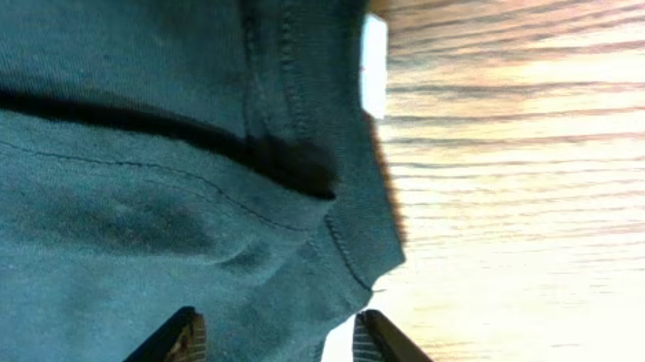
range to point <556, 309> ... 8 inches
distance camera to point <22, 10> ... 4 inches
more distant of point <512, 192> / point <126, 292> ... point <126, 292>
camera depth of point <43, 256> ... 6 inches
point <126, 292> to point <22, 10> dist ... 5 inches
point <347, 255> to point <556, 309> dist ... 4 inches
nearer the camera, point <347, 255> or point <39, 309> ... point <347, 255>
